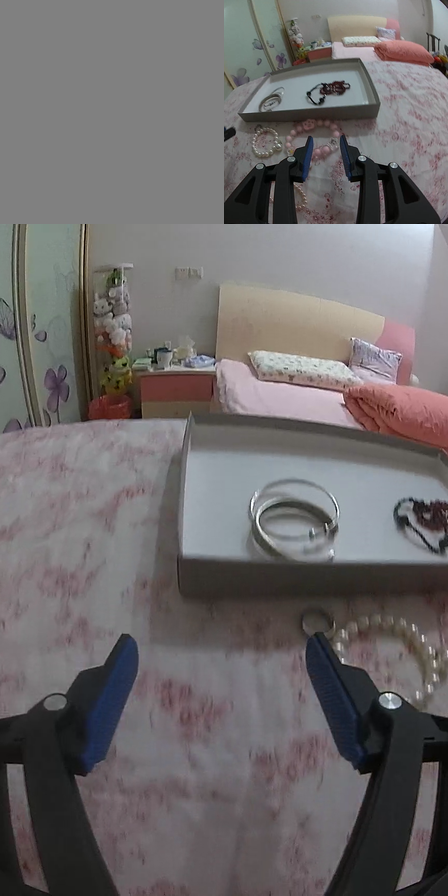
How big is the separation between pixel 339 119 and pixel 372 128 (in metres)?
0.059

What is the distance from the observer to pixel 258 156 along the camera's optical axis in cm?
14.5

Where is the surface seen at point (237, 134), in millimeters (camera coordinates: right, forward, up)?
(-252, 183, -60)

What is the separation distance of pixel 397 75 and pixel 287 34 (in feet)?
7.438

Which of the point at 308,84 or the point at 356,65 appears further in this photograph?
the point at 356,65

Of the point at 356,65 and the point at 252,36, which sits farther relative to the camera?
the point at 252,36

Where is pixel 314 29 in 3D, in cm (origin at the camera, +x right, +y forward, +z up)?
(-39.5, 161.4, 164.3)

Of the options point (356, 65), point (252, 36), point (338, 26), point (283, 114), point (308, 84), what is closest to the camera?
point (283, 114)

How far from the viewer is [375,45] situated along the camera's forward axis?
1.190m

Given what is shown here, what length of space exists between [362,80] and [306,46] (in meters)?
2.188

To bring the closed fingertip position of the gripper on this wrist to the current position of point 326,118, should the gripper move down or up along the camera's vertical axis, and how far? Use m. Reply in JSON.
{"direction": "up", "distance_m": 0.025}

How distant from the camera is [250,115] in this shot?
18.5cm

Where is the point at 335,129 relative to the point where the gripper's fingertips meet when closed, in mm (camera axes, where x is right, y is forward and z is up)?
(9, 41, 9)

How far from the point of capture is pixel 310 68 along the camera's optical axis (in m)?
0.317

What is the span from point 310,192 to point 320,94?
19.6 cm

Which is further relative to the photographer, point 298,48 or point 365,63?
point 298,48

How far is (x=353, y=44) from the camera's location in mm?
1453

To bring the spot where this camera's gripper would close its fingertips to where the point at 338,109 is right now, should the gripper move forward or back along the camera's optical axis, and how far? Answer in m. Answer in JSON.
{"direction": "forward", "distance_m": 0.034}

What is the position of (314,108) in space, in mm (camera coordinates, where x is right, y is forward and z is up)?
(-32, 162, 5)

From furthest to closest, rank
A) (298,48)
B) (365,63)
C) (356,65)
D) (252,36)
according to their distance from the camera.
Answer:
(298,48)
(252,36)
(365,63)
(356,65)

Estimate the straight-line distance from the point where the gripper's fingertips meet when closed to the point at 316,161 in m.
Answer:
0.040

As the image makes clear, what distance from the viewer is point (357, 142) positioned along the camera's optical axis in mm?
153

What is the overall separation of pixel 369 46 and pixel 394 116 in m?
1.724

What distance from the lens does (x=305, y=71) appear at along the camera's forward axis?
0.321 meters

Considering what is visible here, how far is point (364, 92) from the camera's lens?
227 millimetres

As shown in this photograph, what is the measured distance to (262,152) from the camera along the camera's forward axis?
150 millimetres

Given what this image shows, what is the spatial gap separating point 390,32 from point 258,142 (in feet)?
7.892
